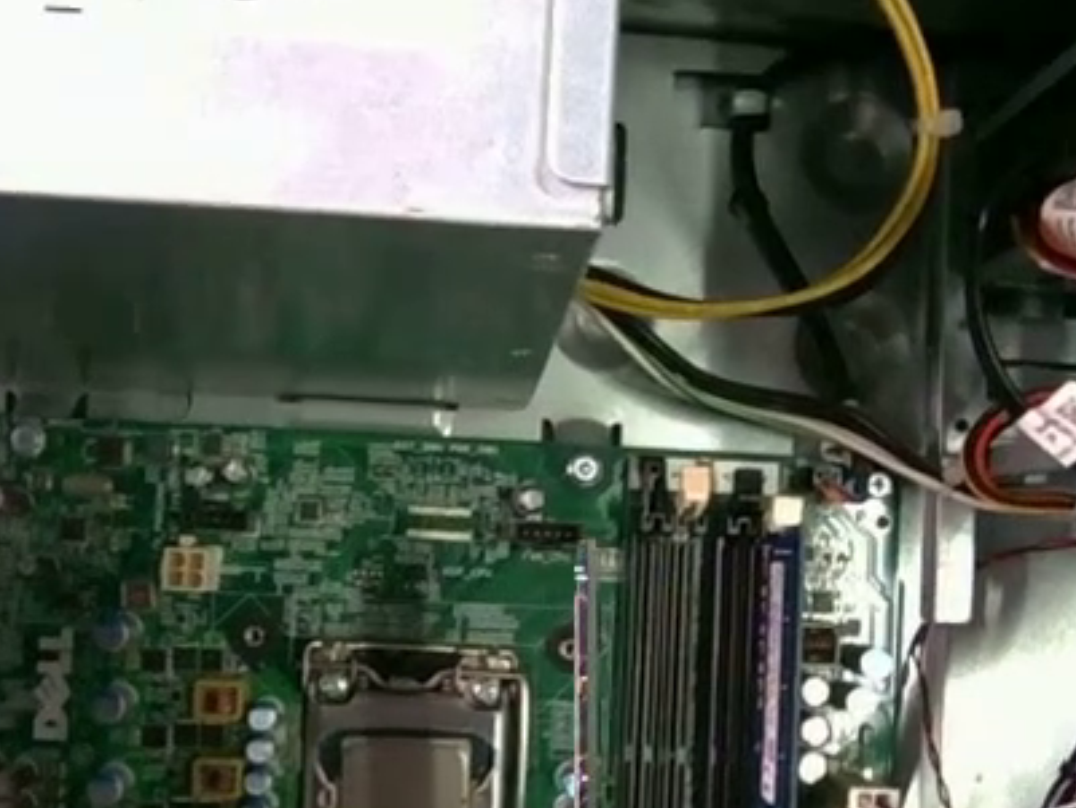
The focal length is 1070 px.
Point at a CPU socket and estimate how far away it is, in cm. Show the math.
Position in the image: (409, 726)
Opposite edges: (305, 795), (514, 798)
Span in pixels = sqrt((514 - 305)^2 + (798 - 795)^2) = 209 px
True span: about 4.9 cm
Distance = focal length * true span / span in pixels = 1070 * 4.9 / 209 = 25.1 cm
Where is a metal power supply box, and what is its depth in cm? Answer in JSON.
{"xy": [105, 127], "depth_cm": 11.4}
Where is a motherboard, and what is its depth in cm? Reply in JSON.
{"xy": [277, 707], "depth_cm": 24.8}
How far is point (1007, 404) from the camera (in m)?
0.205
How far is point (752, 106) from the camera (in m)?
0.269
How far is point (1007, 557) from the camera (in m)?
0.277
